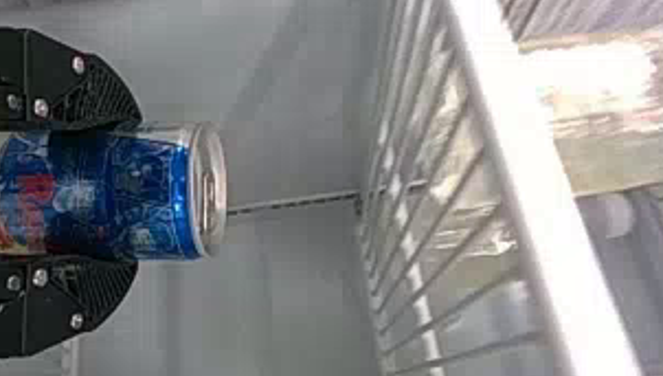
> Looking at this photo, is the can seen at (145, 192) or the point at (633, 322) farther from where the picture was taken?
Looks like the point at (633, 322).
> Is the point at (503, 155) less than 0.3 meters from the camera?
yep
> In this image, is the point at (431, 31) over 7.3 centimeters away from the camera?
yep
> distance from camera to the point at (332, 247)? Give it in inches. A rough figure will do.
18 inches.
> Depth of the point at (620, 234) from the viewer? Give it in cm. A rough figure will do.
32 centimeters.
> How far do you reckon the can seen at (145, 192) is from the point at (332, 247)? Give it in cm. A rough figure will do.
About 34 centimeters, straight-line.
